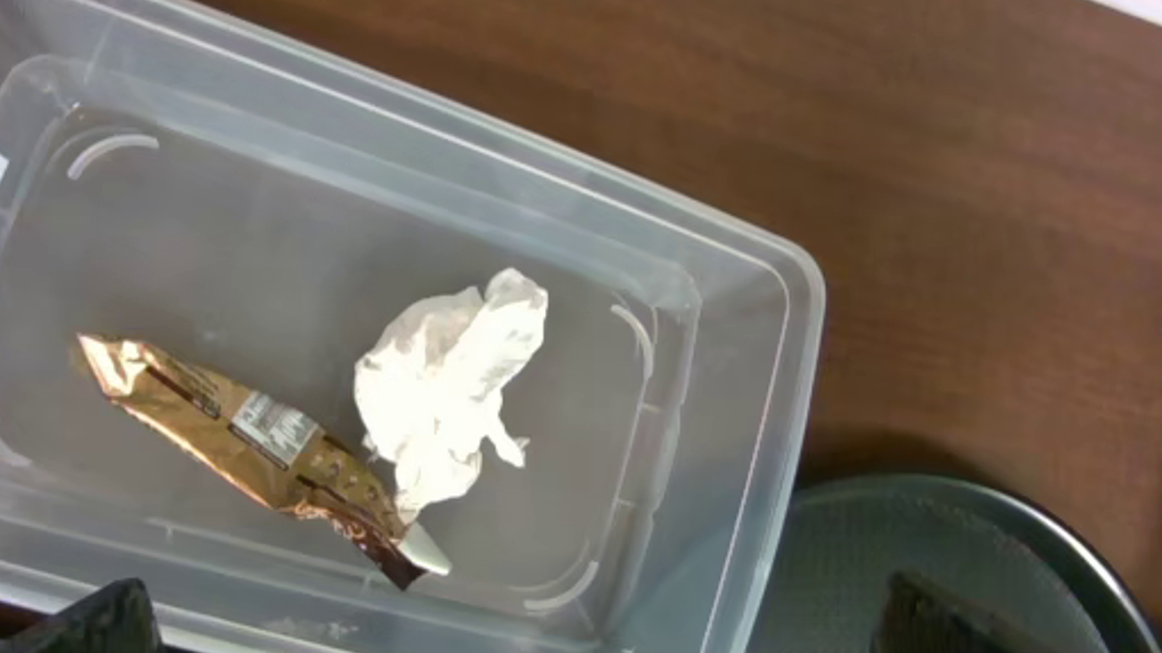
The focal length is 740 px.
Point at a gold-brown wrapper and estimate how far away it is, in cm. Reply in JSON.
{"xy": [244, 433], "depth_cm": 29.6}
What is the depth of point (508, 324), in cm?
30.6
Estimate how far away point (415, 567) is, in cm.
30.0
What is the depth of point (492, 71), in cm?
36.5
